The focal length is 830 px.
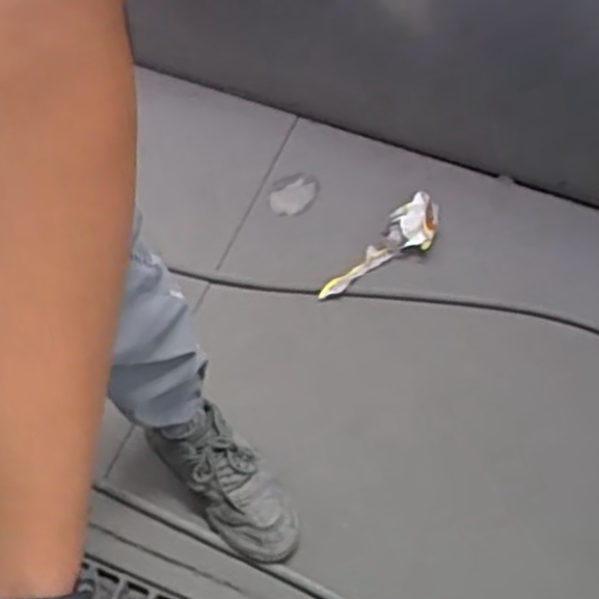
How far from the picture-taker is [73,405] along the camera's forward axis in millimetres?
322

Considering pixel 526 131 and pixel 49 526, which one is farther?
pixel 526 131

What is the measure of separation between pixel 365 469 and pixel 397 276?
0.31 m

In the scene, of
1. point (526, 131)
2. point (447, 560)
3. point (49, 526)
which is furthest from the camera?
point (526, 131)

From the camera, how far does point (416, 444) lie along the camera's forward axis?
46.06 inches

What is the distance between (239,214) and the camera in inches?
51.80

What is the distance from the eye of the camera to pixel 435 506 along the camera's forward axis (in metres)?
1.14

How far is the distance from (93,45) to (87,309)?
10.2cm

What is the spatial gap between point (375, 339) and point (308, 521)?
0.29 meters

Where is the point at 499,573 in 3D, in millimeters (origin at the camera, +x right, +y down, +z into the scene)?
(261, 356, 1101)

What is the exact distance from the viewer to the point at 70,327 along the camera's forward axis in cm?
32.2

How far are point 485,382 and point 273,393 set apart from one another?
11.99 inches

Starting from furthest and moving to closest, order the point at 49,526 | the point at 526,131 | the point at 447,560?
the point at 526,131
the point at 447,560
the point at 49,526

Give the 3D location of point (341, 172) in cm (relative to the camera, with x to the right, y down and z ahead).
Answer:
(6.6, -20.1, 131.7)

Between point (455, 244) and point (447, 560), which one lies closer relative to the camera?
point (447, 560)

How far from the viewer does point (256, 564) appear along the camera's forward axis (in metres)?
1.06

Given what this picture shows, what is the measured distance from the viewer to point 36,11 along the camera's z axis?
295 mm

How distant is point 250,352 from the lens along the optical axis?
121.6cm

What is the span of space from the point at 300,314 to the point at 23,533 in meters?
0.95

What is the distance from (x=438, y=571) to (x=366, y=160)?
0.62 meters

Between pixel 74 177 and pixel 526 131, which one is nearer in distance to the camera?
pixel 74 177

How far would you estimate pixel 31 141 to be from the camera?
314mm

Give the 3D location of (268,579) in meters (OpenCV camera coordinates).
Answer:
(-0.039, 0.351, 1.056)
